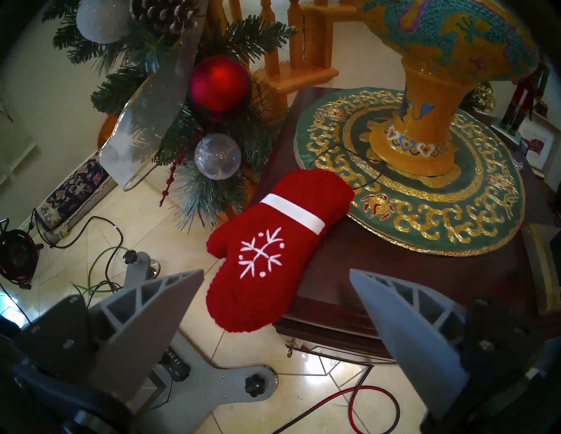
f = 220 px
How much more depth does the point at (x=168, y=211) have than the point at (x=132, y=336)?
104.4 cm

How far off is the point at (x=184, y=302) from whoever took this picture?
9.1 cm

Between the point at (x=144, y=371) and the point at (x=306, y=201), how far is it?
12.5 cm

how far the point at (x=168, y=211) from the point at (x=132, y=336)
117.3 cm

